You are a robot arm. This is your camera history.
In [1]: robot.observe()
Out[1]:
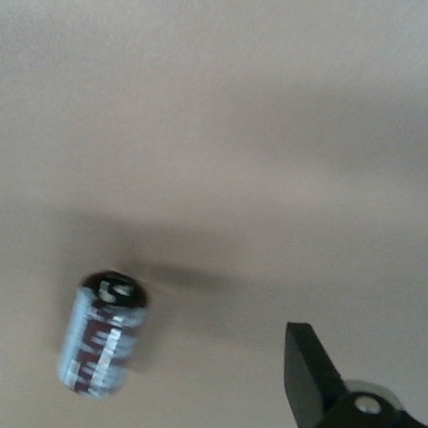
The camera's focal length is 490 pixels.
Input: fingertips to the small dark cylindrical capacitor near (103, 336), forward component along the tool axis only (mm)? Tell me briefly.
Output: Something like 36 millimeters.
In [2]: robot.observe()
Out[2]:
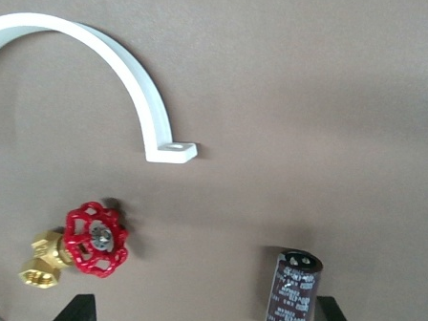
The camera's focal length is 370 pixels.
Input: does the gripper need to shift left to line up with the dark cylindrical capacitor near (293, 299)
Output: no
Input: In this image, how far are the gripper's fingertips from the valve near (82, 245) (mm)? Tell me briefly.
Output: Looks like 112 millimeters.
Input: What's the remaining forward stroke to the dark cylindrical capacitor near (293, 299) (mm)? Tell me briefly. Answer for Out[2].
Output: About 74 millimeters along the axis.
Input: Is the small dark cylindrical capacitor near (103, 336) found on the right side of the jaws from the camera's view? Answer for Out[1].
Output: no
